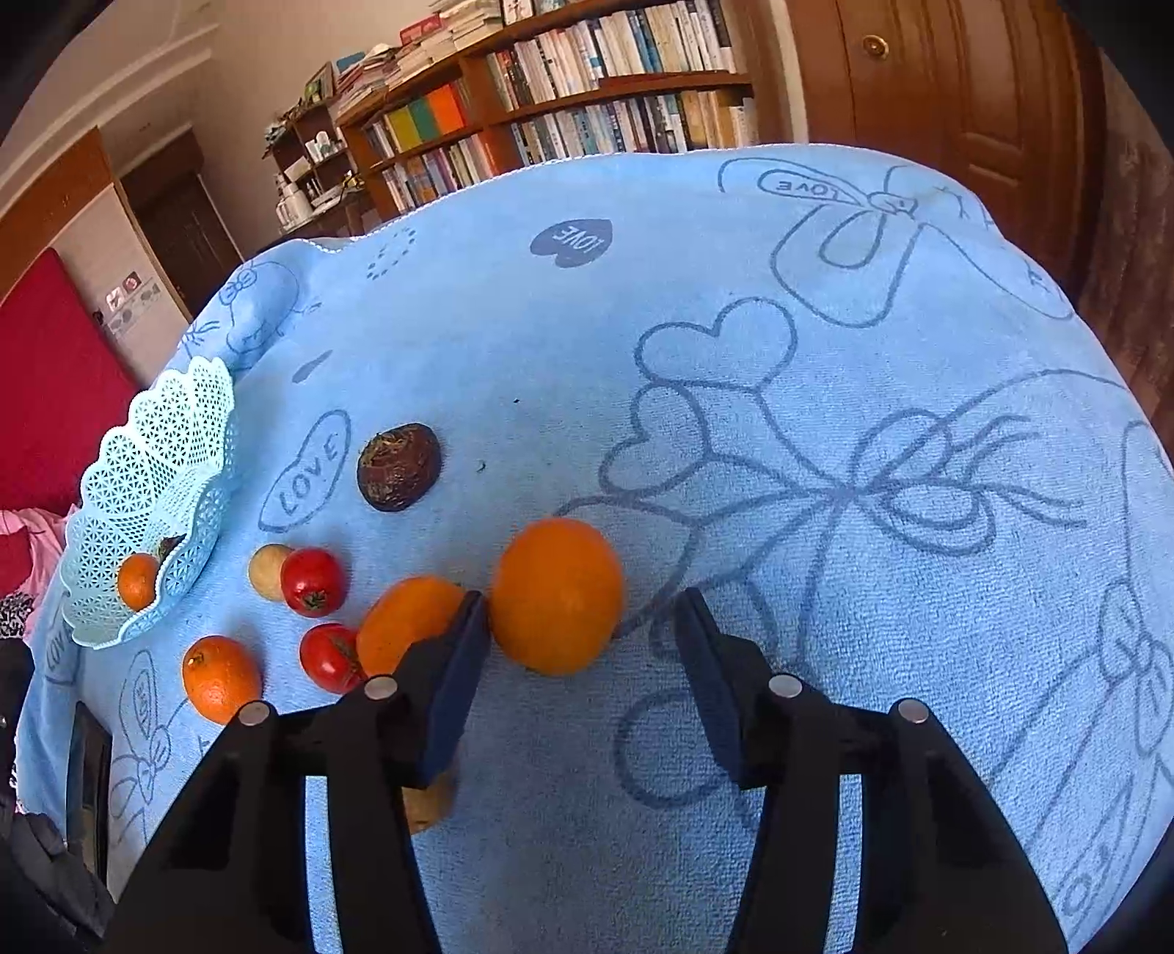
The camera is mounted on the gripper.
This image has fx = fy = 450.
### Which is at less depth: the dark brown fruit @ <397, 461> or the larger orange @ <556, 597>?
the larger orange

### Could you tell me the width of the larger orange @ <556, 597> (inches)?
1.4in

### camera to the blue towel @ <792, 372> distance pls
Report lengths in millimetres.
170mm

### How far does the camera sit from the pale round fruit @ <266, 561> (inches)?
6.2in

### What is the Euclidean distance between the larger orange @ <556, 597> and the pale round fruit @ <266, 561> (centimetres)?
13.8cm

